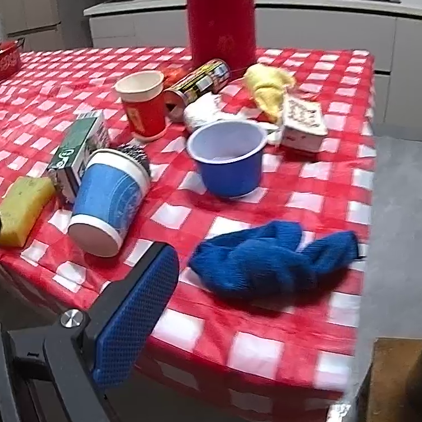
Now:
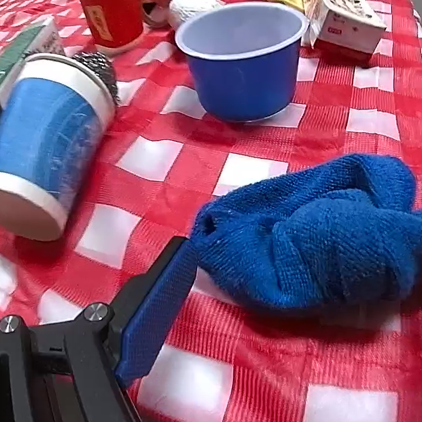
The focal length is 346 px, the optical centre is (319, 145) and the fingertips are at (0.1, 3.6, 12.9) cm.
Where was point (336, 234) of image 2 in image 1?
[252, 256]
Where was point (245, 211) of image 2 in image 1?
[217, 245]
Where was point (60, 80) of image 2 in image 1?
[119, 167]
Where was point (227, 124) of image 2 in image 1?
[218, 199]
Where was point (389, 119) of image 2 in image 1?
[317, 199]
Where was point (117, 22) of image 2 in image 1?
[148, 119]
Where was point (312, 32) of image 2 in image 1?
[278, 137]
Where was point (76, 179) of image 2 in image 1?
[128, 224]
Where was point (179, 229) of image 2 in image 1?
[185, 255]
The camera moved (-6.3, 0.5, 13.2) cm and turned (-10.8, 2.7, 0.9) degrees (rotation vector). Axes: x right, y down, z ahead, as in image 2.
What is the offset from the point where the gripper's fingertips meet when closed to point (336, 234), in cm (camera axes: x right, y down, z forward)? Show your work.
Match in image 1: (252, 256)
Lens distortion: small
Corrected for the turn = (252, 256) rotated by (10.8, -2.7, -0.9) degrees = (239, 189)
Shift in x = 239 - 336 = -97 px
Pixels from centre = 239 - 319 = -80 px
Depth = (focal length * move right - pixels from centre * move ahead) / shift = (346 * (-6.3) - (-80) * 13.2) / (-97) = (-2179.8 - (-1056)) / (-97) = -1123.8 / (-97) = 11.6 cm
Right of the camera = (x - centre x) * depth / focal length = (336 - 319) * 11.6 / 346 = 0.6 cm
Down from the camera = (y - centre y) * depth / focal length = (234 - 145) * 11.6 / 346 = 3.0 cm
From the fingertips = (right, down, depth) - fingertips = (0.6, 3.0, 11.6) - (0.1, 3.6, 12.9) = (0.5, -0.6, -1.3) cm
Would the fingertips close on that exact spot? yes
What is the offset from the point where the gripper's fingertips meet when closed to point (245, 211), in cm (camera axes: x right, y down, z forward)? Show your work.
Match in image 1: (217, 245)
Lens distortion: too large to triangulate
Estimated depth: about 13.7 cm
Right of the camera = (x - centre x) * depth / focal length = (245 - 319) * 13.7 / 346 = -2.9 cm
Down from the camera = (y - centre y) * depth / focal length = (211 - 145) * 13.7 / 346 = 2.6 cm
From the fingertips = (right, down, depth) - fingertips = (-2.9, 2.6, 13.7) - (0.1, 3.6, 12.9) = (-3.0, -1.0, 0.8) cm
Would the fingertips close on that exact spot? maybe
